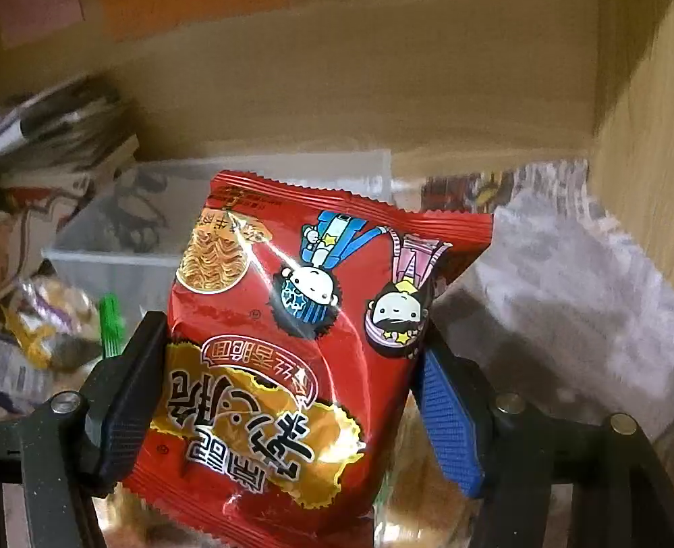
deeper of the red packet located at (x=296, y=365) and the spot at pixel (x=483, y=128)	the spot at pixel (x=483, y=128)
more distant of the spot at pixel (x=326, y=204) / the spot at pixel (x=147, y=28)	the spot at pixel (x=147, y=28)
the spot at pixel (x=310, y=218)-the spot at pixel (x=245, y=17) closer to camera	the spot at pixel (x=310, y=218)
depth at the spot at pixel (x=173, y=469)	10 cm
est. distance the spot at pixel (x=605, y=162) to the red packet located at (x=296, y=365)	40 cm
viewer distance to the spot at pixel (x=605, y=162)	35 cm
